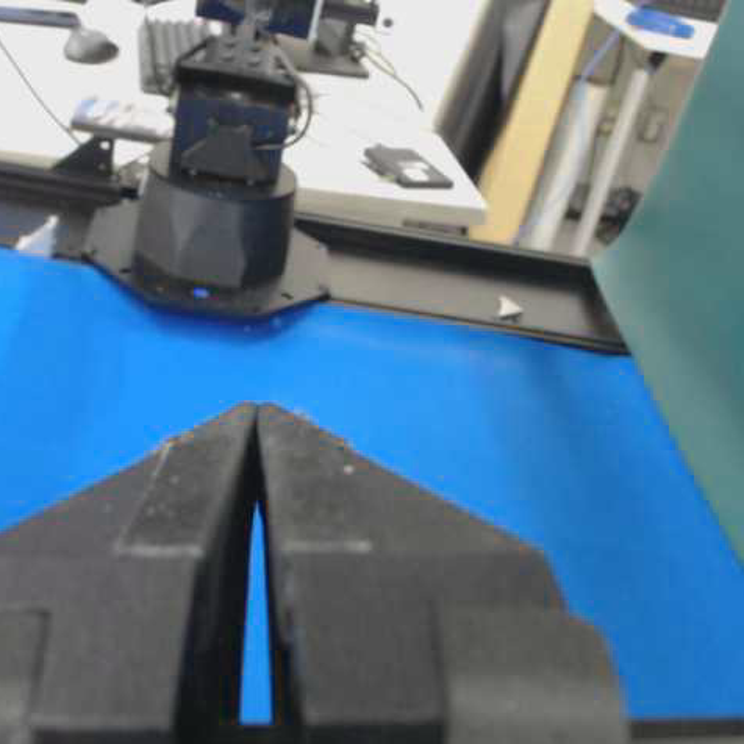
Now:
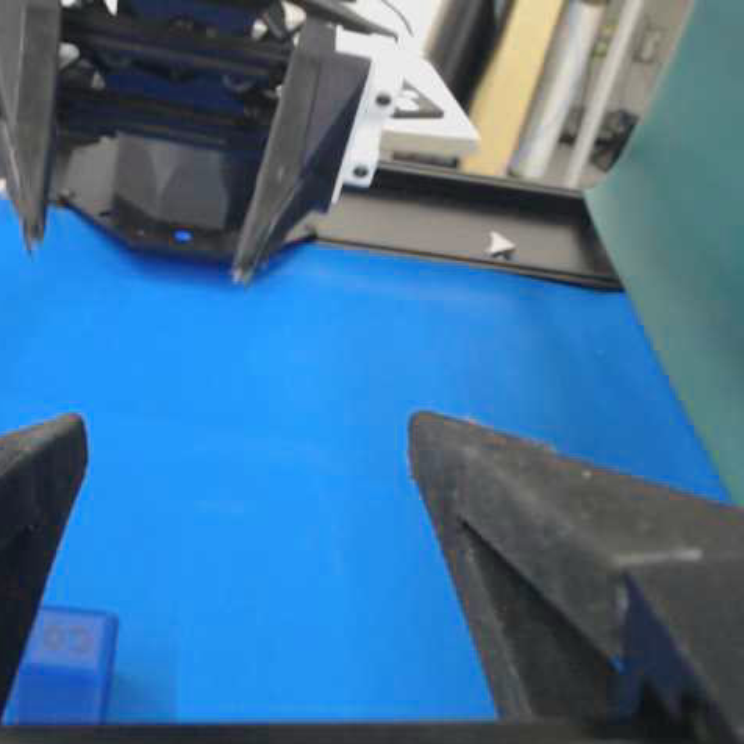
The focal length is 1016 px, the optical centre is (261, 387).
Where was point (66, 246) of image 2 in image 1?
[87, 299]
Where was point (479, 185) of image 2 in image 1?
[488, 252]
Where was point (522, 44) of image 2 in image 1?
[530, 121]
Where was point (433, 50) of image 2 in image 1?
[443, 124]
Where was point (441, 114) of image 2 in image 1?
[451, 185]
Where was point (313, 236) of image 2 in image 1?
[326, 296]
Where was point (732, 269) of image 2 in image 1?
[736, 334]
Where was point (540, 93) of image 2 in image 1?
[546, 168]
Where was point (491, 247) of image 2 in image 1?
[500, 311]
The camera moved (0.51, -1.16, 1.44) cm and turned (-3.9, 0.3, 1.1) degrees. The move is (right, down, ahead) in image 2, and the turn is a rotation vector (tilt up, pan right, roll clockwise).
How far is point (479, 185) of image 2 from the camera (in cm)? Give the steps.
Match in image 1: (488, 252)
Lens distortion: small
With the camera's turn undone = (488, 252) rotated by (3.9, -0.3, -1.1) degrees = (482, 177)
Parallax in y = 177 − 185 = -8 px, too small to triangulate
Estimated depth ≈ 91.8 cm
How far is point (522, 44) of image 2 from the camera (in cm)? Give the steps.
Match in image 1: (530, 121)
Lens distortion: small
With the camera's turn undone = (530, 121) rotated by (3.9, -0.3, -1.1) degrees = (524, 41)
Parallax in y = 41 − 44 = -3 px, too small to triangulate
Estimated depth ≈ 238.1 cm
